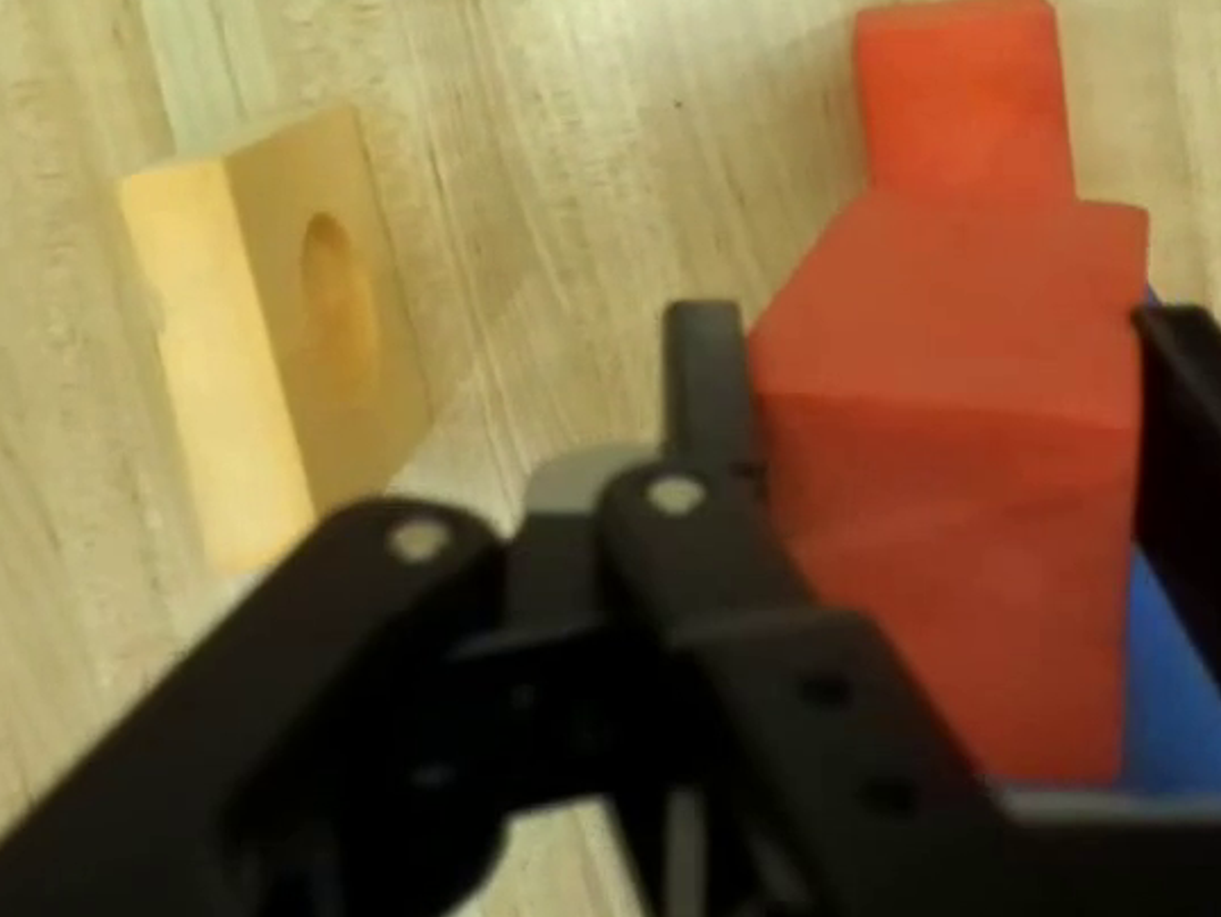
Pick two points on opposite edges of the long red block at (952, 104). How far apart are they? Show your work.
Physical size ≈ 3.7 cm
Endpoints: (861, 115), (1064, 92)
Size in the image = √((1064 − 861)² + (115 − 92)²) = 204 px
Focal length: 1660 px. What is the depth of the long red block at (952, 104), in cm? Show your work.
Distance from the camera = focal length × physical size ÷ size in the image = 1660 × 3.7 ÷ 204 = 30.1 cm
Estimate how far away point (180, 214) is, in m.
0.287
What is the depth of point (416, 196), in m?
0.361
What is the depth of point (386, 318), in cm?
35.4
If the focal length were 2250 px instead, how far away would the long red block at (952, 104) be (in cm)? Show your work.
Distance from the camera = focal length × physical size ÷ size in the image = 2250 × 3.7 ÷ 204 = 40.8 cm
